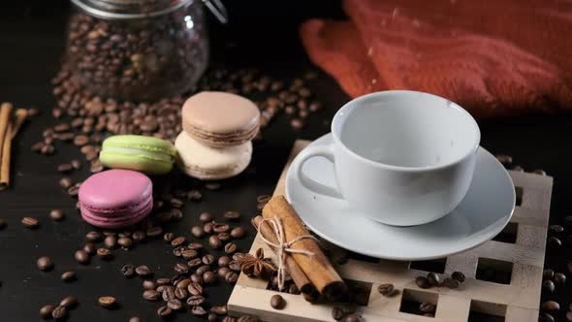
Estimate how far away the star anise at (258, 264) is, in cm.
72.8
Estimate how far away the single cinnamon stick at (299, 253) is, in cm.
71.7
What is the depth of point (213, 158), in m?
0.814
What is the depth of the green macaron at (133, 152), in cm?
80.7
